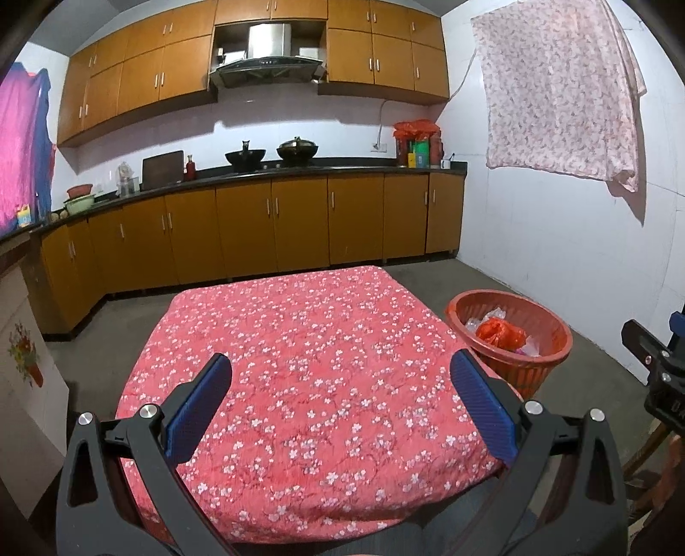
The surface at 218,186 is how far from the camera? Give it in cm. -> Approx. 150.9 centimetres.
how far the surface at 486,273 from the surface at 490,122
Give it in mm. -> Approx. 1190 millimetres.
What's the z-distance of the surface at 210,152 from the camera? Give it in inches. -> Approx. 72.5 inches.
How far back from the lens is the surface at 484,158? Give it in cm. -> Approx. 164.2 centimetres.
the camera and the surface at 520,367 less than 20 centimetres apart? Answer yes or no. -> No.
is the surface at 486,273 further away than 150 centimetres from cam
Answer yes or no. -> Yes.
